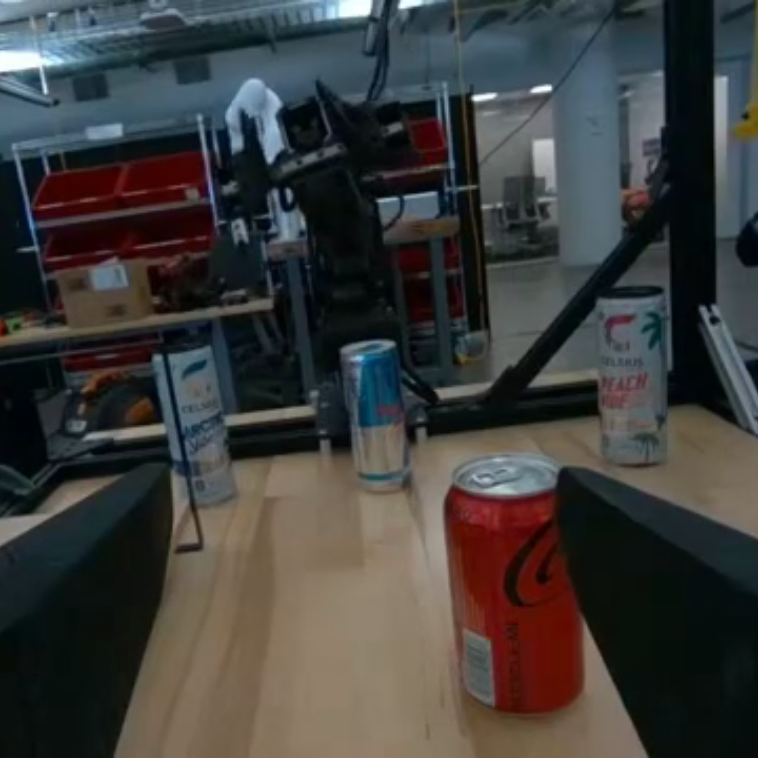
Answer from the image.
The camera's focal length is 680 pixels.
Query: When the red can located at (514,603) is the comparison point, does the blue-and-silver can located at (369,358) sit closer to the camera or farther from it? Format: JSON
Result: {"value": "farther"}
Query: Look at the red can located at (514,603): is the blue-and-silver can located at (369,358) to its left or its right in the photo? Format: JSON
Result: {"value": "left"}
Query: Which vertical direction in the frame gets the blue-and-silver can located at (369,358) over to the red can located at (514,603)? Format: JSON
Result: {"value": "down"}
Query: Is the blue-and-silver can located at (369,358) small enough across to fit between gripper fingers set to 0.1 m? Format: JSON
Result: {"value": true}
